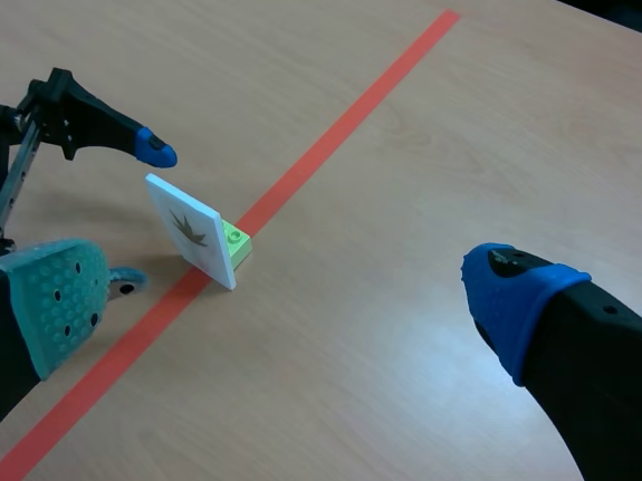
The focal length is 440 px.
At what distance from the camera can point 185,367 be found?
1.007ft

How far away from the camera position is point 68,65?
452 mm

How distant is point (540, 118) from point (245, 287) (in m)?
0.327

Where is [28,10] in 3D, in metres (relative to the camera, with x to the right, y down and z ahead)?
(-0.328, -0.258, 0.493)

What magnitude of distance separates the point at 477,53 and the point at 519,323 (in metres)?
0.456

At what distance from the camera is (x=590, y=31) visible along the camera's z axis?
0.489 metres

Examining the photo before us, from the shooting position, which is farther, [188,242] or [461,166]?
[461,166]

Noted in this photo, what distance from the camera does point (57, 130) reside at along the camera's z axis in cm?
29.1

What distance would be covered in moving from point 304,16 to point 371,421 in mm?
429

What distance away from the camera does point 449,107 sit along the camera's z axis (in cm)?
42.9

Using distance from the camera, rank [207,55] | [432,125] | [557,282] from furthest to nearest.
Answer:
[207,55], [432,125], [557,282]

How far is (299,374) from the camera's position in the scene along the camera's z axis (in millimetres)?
306

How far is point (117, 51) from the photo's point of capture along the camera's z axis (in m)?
0.462

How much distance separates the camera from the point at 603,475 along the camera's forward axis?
0.070 m

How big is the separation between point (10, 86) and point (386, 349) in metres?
0.443

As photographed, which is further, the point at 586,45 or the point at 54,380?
the point at 586,45

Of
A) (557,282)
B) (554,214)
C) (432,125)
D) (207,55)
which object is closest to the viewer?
(557,282)

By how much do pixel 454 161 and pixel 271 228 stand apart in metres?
0.178

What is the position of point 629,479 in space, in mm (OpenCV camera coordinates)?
(47, 36, 64)

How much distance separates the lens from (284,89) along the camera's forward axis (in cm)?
43.7

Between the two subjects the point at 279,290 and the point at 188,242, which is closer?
the point at 188,242

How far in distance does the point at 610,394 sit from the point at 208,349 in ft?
0.926

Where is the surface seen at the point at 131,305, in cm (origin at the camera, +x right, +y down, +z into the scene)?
(-14.3, 4.9, 32.9)
